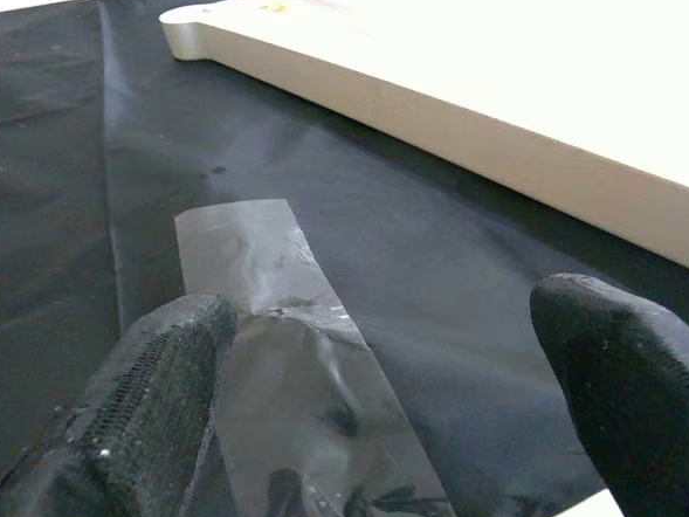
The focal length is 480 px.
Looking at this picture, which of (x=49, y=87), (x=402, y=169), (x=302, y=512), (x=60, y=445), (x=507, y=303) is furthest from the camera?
(x=49, y=87)

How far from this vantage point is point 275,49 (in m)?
0.322

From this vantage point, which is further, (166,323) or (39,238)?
(39,238)

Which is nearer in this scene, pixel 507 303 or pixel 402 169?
pixel 507 303

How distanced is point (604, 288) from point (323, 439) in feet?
0.315

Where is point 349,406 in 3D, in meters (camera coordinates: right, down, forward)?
(0.002, 0.047, 0.153)

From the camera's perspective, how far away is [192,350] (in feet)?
0.259

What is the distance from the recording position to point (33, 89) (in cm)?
39.2

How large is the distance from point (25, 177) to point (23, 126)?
3.03 inches

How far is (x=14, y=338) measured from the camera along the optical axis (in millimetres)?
197

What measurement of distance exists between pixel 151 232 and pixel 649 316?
0.216 metres

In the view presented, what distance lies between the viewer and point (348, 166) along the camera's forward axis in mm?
262

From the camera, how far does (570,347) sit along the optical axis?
0.087 meters

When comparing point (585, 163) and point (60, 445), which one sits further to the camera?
point (585, 163)

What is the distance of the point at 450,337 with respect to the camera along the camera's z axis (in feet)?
0.564

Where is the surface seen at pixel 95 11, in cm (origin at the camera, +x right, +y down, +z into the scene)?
(-29.3, -29.1, 55.6)

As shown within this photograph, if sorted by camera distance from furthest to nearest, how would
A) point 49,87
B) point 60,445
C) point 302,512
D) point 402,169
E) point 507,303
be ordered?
point 49,87, point 402,169, point 507,303, point 302,512, point 60,445

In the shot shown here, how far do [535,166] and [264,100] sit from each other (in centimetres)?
19.8

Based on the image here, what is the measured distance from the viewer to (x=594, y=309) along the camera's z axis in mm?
79

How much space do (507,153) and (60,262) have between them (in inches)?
8.62

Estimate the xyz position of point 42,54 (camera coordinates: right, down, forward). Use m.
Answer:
(-0.290, -0.197, 0.456)

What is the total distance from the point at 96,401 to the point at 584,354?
77mm

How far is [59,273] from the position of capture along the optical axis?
0.223 meters
